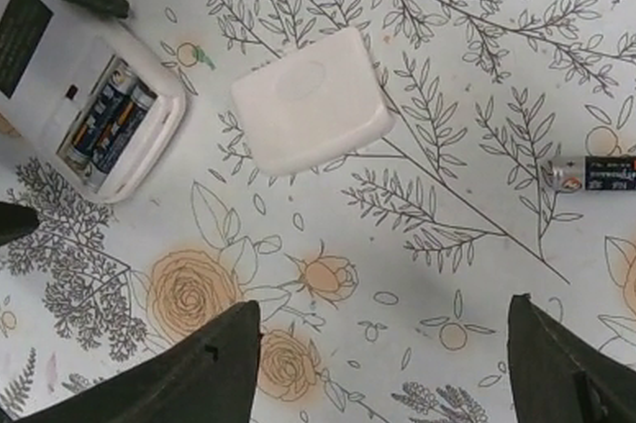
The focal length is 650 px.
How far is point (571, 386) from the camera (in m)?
0.097
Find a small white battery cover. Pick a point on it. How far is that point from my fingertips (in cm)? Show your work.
Where the fingertips would meet: pixel (383, 316), depth ≈ 14.9 cm
Small white battery cover: pixel (313, 107), depth ≈ 20.3 cm
Forward = object depth - fingertip depth = 20.3 - 14.9 = 5.4 cm
Right of the fingertips ≈ -2.2 cm
Down from the fingertips ≈ -5.9 cm
Total distance = √(forward² + right² + down²) = √(5.4² + (-2.2)² + (-5.9)²) = 8.3 cm
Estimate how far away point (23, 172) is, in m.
0.250
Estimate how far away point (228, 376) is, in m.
0.120
